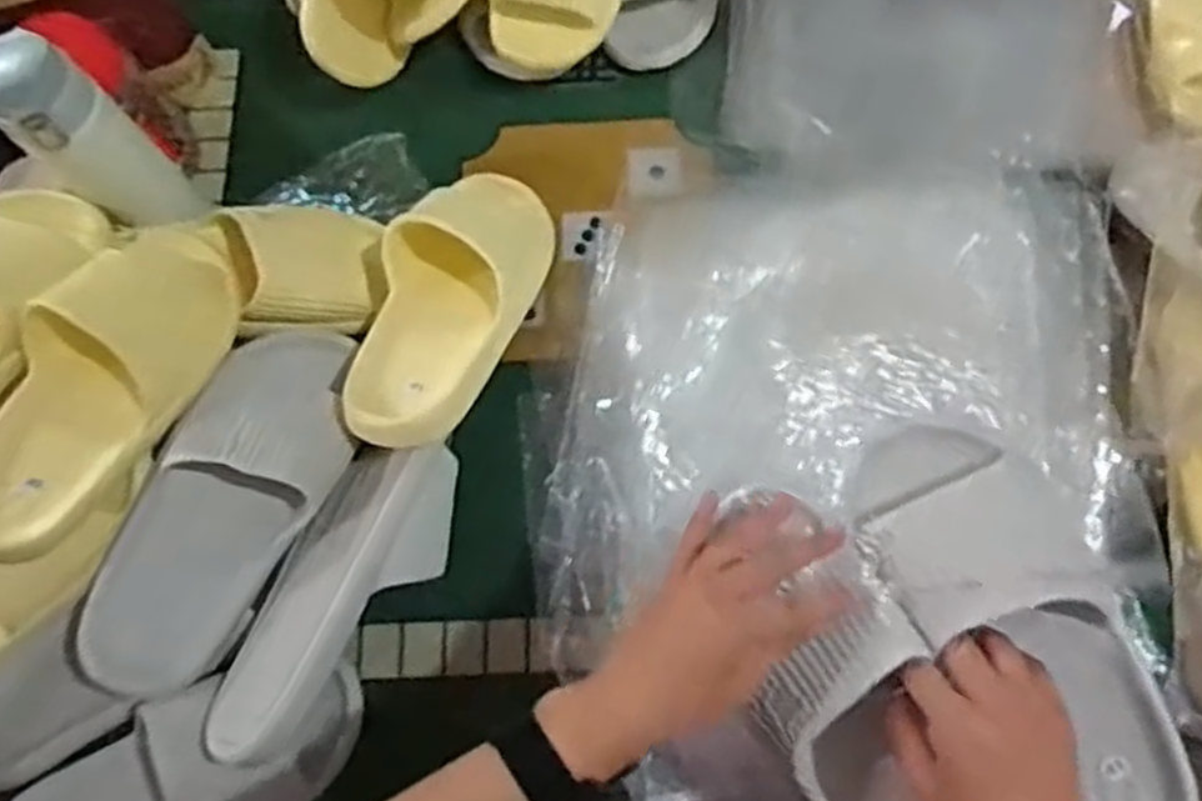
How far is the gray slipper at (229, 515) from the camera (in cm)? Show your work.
Edge pixels: (336, 333), (105, 691)
Real span across the line of sight ~ 29.0 cm
Apparent span = sqrt((336 - 105)**2 + (691 - 333)**2) = 426 px
Focal length ~ 980 px
Distance = focal length * real span / apparent span = 980 * 29.0 / 426 = 66.7 cm
